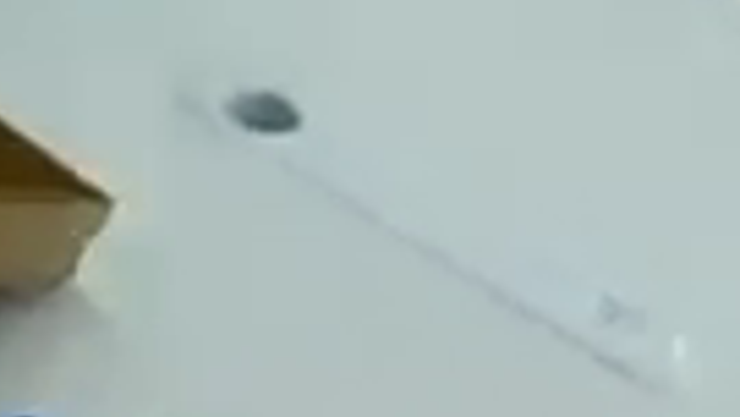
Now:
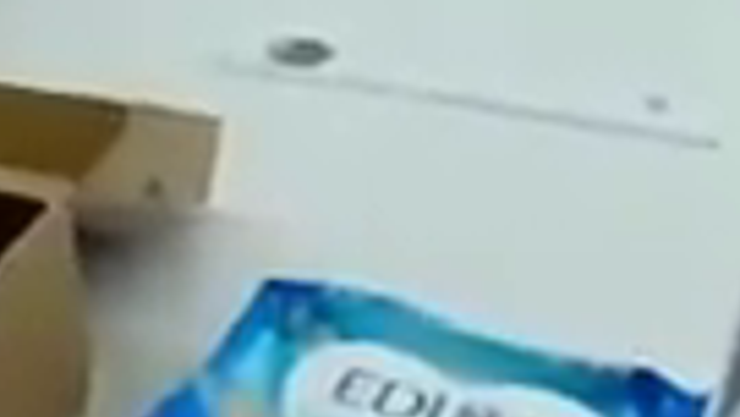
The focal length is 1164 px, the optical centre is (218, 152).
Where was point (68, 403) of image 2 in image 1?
out of view
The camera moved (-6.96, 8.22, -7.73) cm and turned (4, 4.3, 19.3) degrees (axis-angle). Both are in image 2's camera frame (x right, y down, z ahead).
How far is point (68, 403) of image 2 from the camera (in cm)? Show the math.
Match in image 1: out of view, so can't triangulate
Depth ≈ 40.8 cm
